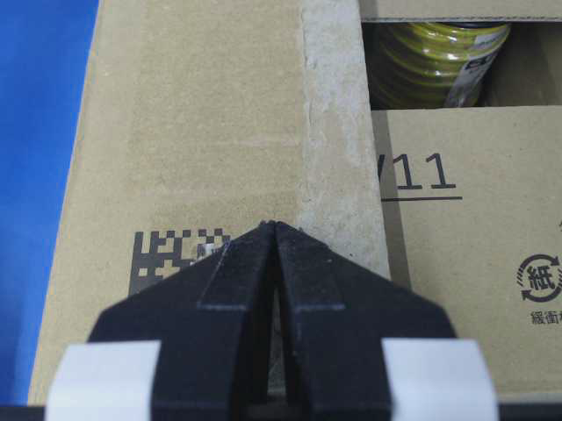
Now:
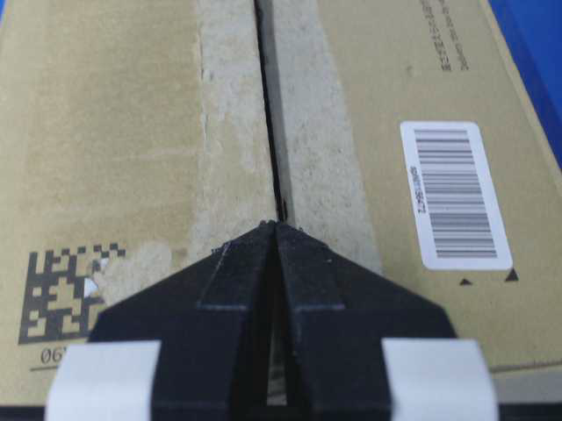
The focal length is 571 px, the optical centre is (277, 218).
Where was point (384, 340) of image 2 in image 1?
on the gripper
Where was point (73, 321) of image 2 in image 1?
hidden
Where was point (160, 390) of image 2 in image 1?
on the gripper
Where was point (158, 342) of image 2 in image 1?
on the gripper
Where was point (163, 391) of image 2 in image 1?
on the gripper
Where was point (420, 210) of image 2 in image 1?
moved
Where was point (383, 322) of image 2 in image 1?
on the gripper
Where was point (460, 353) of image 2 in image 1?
on the gripper
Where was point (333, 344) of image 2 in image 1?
on the gripper
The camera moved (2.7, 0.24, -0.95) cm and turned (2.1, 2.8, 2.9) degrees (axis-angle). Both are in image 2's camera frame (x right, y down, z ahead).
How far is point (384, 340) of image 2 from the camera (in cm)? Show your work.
In image 1: it moves with the camera, so can't triangulate
Estimated depth ≈ 8.5 cm
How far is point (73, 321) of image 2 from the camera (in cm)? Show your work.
In image 1: hidden, so can't triangulate
Estimated depth ≈ 15.9 cm
